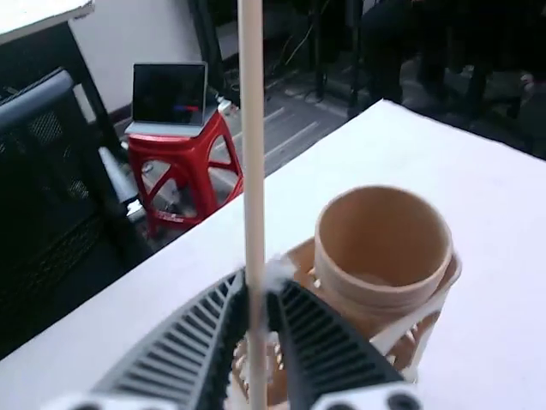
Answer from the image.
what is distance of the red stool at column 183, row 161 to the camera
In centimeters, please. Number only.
118

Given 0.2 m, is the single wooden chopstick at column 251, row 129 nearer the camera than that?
Yes

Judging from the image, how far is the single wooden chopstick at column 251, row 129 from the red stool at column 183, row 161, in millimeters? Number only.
1111

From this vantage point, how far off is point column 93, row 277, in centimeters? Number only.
68

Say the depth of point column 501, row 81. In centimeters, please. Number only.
202

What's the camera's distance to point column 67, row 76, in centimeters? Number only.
40

